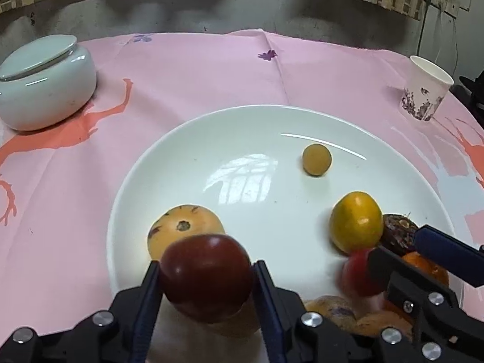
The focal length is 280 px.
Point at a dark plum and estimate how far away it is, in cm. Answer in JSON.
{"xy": [206, 281], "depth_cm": 9.6}
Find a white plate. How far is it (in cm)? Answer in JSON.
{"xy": [244, 181], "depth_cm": 21.8}
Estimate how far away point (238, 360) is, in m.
0.13
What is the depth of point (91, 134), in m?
0.26
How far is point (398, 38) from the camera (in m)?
0.75
